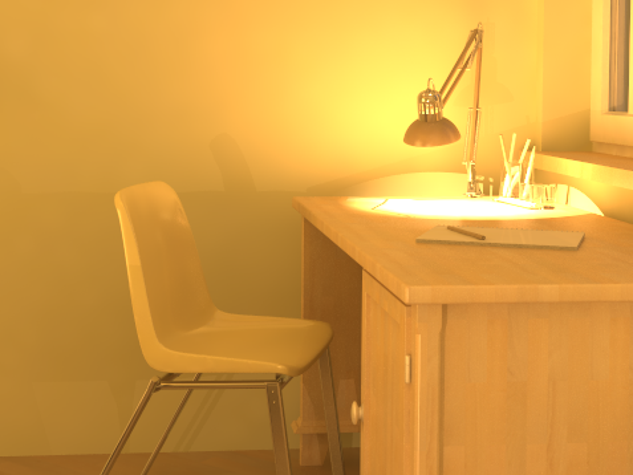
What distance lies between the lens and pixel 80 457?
3.26 metres

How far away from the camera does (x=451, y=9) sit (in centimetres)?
327

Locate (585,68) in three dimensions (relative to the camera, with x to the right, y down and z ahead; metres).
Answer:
(0.75, -0.47, 3.29)

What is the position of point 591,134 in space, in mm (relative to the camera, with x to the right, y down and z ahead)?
(758, -285, 3268)

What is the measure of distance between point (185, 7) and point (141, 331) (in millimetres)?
1030

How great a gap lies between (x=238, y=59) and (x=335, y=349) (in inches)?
32.6

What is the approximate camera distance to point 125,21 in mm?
3140

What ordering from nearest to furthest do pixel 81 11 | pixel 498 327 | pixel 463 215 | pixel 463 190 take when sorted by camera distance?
1. pixel 498 327
2. pixel 463 215
3. pixel 81 11
4. pixel 463 190

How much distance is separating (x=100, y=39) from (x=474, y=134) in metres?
1.05

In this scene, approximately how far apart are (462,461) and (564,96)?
1.65m

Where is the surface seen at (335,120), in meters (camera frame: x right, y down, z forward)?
(0.05, -0.33, 3.26)

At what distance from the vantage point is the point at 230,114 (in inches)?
127

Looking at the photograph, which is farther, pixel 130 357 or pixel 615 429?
pixel 130 357

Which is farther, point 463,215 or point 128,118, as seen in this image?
point 128,118

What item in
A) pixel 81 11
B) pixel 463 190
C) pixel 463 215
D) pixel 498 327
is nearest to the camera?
pixel 498 327

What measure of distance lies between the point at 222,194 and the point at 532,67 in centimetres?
95

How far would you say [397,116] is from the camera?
3.28 m

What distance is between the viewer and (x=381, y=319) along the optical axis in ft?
6.87

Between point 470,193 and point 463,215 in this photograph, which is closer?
point 463,215

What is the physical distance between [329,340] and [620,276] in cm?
102

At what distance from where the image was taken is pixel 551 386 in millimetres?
1893

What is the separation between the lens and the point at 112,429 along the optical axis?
328cm

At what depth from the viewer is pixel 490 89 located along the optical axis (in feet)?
10.9
